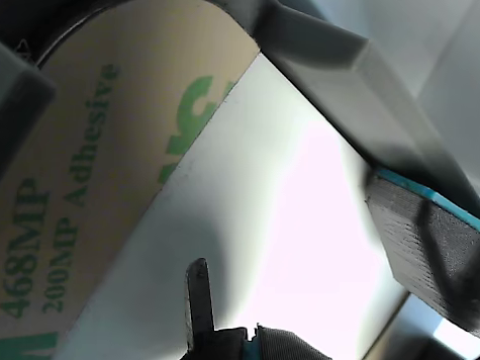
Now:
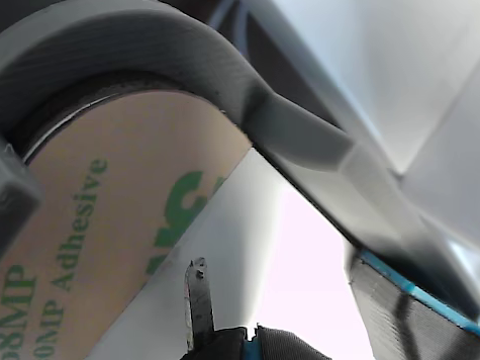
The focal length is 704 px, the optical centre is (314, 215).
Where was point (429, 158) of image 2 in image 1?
[429, 99]
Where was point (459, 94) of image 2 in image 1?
[454, 35]
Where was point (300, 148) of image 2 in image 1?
[311, 51]
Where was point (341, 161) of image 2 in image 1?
[353, 59]
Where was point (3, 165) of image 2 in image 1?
[18, 58]
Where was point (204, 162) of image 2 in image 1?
[216, 69]
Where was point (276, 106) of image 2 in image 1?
[284, 17]
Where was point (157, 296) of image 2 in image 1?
[172, 213]
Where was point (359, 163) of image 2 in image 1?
[371, 61]
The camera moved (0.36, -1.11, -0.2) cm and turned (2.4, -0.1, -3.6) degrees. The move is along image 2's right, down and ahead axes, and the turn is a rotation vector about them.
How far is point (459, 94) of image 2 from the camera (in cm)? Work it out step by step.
Same point in image 1: (454, 35)
Lens distortion: too large to triangulate
Estimated depth: about 34.8 cm
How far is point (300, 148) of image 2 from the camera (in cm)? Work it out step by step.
Same point in image 1: (311, 51)
Lens distortion: too large to triangulate
Estimated depth: about 11.6 cm
